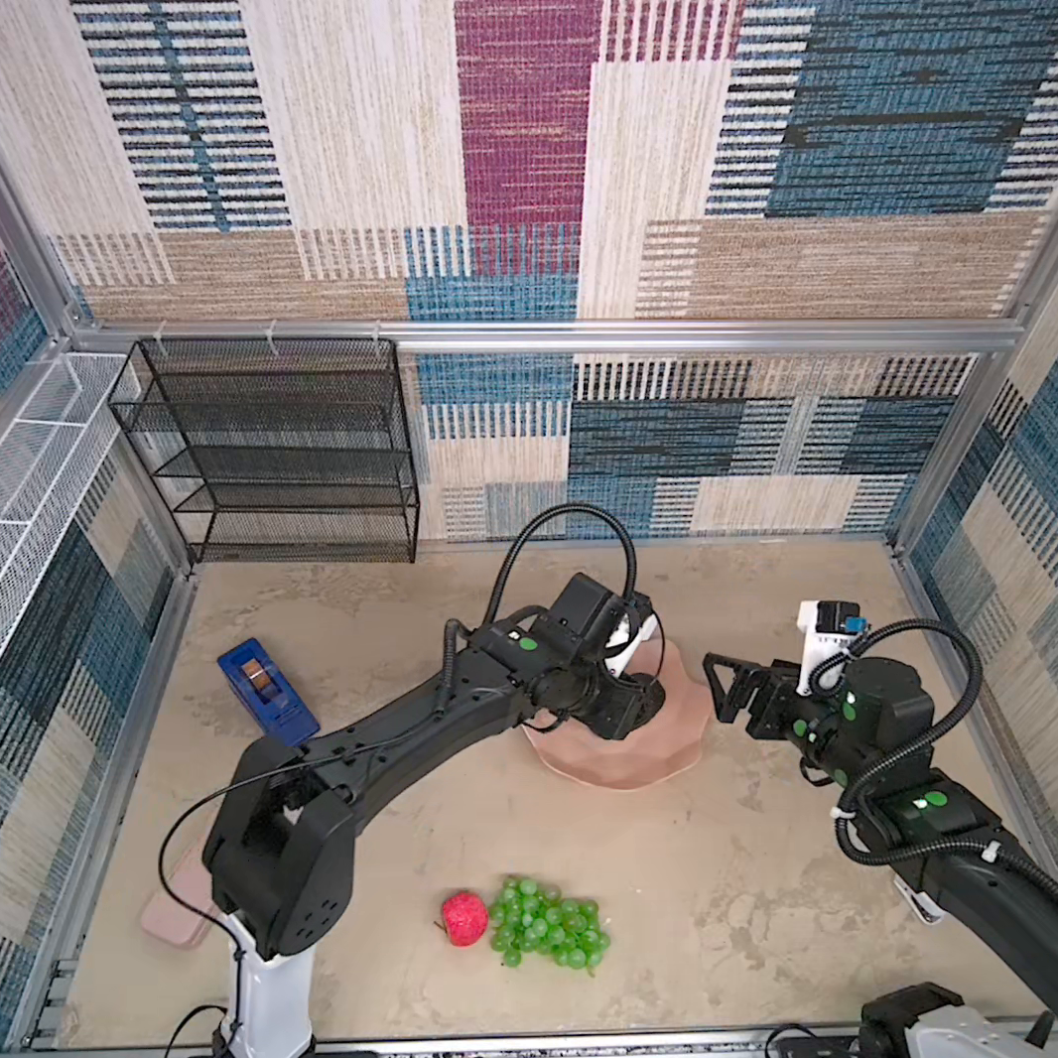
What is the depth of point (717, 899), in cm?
87.2
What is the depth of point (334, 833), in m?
0.466
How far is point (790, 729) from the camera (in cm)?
71.0
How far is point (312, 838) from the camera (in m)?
0.468
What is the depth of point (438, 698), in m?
0.568
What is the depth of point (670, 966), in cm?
82.3
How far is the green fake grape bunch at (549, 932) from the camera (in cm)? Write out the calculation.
Edge pixels: (490, 917), (608, 946)
Physical span ≈ 13.1 cm
Span in pixels = √((608 - 490)² + (946 - 917)²) = 122 px
Focal length ≈ 750 px
Distance = focal length · physical span / span in pixels = 750 · 13.1 / 122 = 80.5 cm
